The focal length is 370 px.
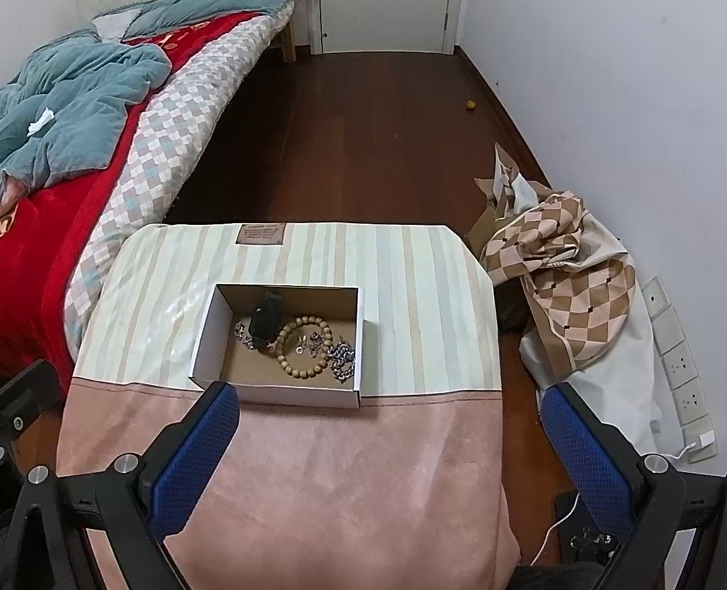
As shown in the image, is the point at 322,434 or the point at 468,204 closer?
the point at 322,434

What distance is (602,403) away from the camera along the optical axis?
621 mm

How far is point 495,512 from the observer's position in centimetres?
33.2

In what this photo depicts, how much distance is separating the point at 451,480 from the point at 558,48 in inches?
50.80

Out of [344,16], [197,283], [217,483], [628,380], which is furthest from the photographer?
[344,16]

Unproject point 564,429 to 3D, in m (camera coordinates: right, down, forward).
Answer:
(0.058, 0.040, 0.090)

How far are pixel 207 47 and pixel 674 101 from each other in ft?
4.66

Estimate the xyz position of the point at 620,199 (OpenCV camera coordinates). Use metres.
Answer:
(0.673, -0.248, 0.766)

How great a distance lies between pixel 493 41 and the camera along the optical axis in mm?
1400

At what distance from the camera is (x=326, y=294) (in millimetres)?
415

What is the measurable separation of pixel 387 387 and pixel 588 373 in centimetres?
54.0

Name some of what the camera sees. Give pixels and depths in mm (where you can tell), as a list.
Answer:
- cloth-covered table (333,470): 364 mm
- open white cardboard box (208,328): 389 mm
- wooden bead bracelet (303,347)
- checked bag (576,270): 738 mm

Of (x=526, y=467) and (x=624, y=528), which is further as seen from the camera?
(x=526, y=467)

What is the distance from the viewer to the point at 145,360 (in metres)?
0.43

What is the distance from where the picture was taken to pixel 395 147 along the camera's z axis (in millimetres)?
1397

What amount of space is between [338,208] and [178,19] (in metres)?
1.36

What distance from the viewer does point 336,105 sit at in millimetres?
1587

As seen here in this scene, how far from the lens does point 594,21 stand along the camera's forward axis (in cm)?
65.6
